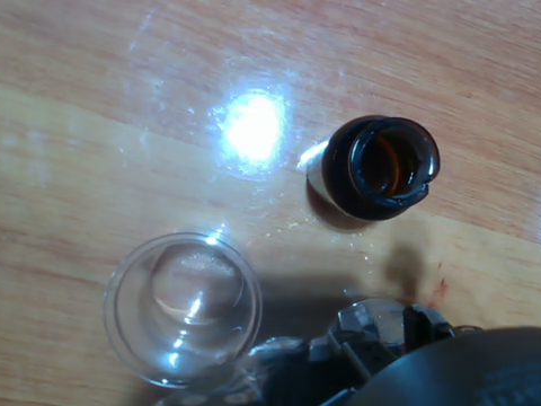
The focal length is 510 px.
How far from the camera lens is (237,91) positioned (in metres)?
0.328

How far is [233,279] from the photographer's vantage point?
12.91 inches

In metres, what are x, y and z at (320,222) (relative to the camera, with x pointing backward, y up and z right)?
(-0.331, -0.013, 0.033)

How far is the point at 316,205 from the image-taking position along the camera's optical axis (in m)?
0.331

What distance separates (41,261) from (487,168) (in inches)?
11.51

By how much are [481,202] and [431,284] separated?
65mm

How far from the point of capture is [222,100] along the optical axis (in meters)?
0.327

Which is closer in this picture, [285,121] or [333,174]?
[333,174]

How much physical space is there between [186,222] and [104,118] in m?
0.081

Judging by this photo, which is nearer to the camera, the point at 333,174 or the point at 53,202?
the point at 333,174

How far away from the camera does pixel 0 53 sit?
31.9cm

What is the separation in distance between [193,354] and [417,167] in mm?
181

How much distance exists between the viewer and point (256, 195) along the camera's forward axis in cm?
32.9

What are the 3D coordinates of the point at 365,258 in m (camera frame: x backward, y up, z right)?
(-0.333, -0.037, 0.063)

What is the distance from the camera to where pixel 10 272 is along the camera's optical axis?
0.320 m

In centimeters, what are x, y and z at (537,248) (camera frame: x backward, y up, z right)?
(-34.0, -3.1, 18.2)

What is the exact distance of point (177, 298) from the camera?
326mm

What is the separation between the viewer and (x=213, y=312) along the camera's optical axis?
1.074 feet

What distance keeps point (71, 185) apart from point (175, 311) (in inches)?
3.96

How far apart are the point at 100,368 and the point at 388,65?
26.5 cm

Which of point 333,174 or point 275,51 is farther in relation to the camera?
point 275,51
